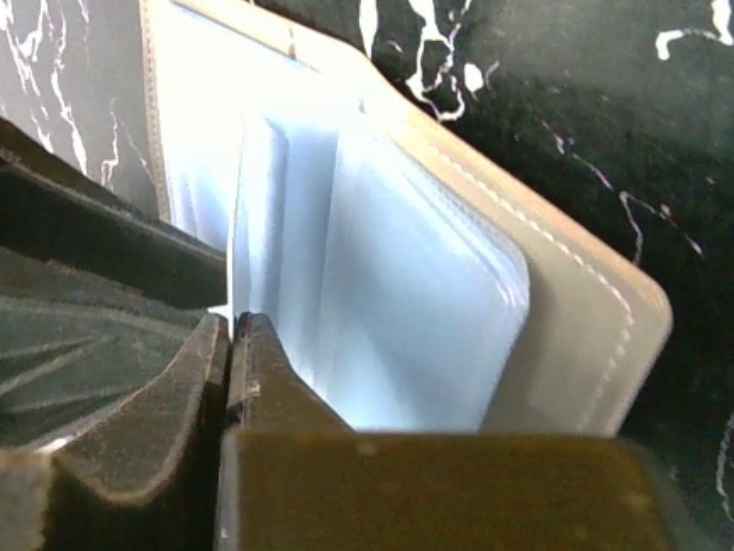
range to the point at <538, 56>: 5.0 inches
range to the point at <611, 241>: 5.2 inches
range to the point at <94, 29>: 9.0 inches
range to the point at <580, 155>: 5.1 inches
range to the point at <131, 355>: 7.0 inches
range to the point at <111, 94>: 9.4 inches
